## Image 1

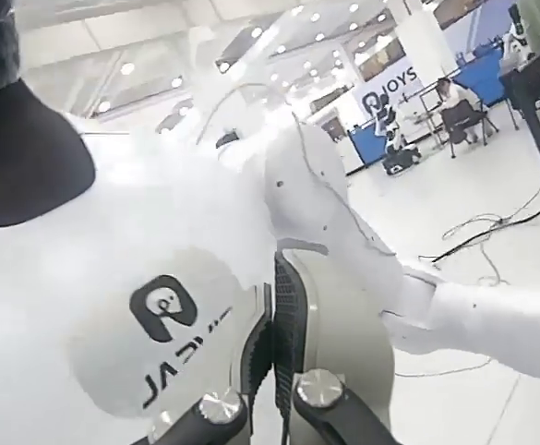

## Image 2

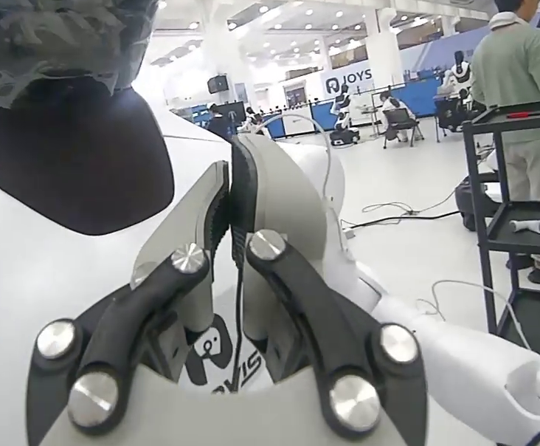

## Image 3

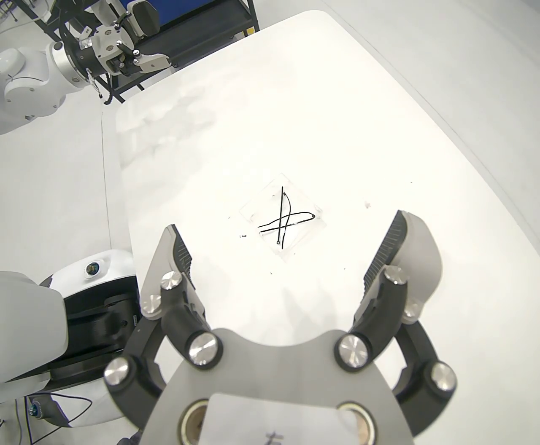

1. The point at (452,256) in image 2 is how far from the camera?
It's about 2.97 m away.
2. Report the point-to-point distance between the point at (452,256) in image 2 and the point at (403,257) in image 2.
The distance is about 0.35 m.
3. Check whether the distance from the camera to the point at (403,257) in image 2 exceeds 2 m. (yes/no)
Yes.
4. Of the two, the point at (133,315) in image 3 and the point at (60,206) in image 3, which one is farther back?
That's the point at (60,206) in image 3.
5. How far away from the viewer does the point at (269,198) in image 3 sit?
The point at (269,198) in image 3 sits about 0.35 m away.
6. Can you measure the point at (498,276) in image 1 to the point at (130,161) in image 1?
It comes to 3.09 m.
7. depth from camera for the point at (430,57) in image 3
Its depth is about 1.22 m.
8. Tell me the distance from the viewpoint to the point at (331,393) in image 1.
I'd estimate 0.08 m.
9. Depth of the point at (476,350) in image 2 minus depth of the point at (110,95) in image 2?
The point at (476,350) in image 2 is 0.27 m farther back.
